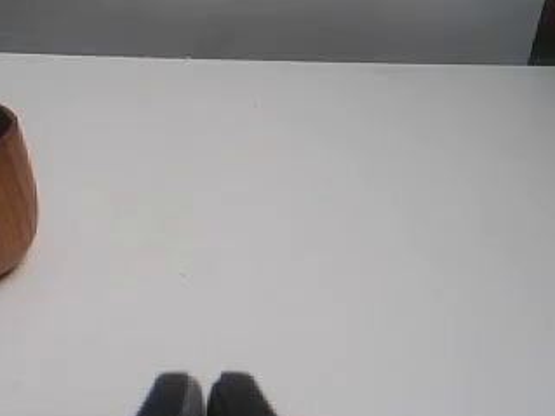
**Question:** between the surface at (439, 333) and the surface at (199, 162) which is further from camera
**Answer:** the surface at (199, 162)

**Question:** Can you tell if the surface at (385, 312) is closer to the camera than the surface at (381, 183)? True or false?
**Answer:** true

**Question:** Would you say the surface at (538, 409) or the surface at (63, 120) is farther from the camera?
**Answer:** the surface at (63, 120)

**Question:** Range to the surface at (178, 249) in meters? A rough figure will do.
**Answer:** about 0.46 metres

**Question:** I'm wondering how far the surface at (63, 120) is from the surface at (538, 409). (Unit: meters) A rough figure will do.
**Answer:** about 0.36 metres

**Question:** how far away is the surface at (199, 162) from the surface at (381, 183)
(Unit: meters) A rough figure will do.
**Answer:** about 0.11 metres

